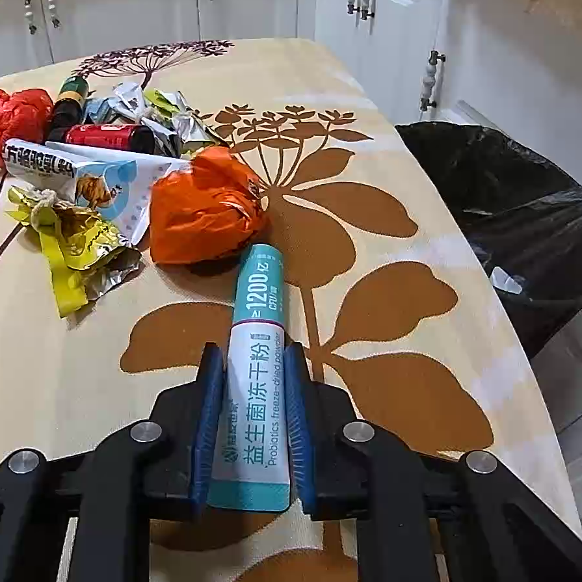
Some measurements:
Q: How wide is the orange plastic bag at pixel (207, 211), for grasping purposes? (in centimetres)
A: 4.1 centimetres
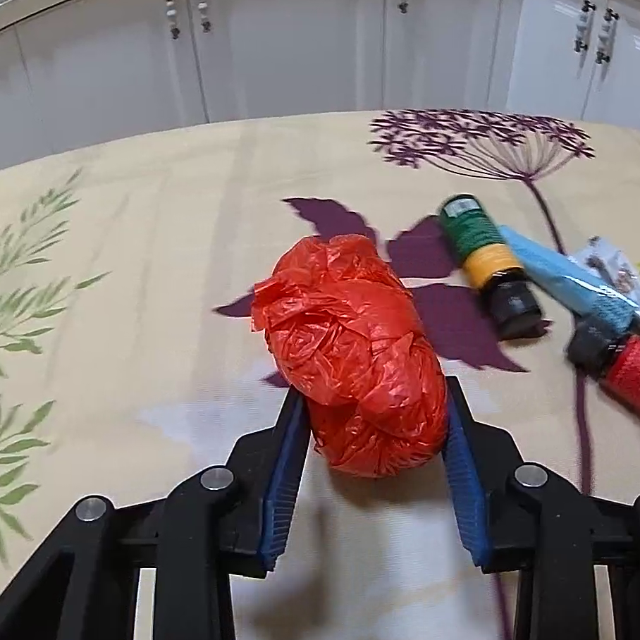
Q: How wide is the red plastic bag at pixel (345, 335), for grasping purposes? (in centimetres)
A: 3.8 centimetres
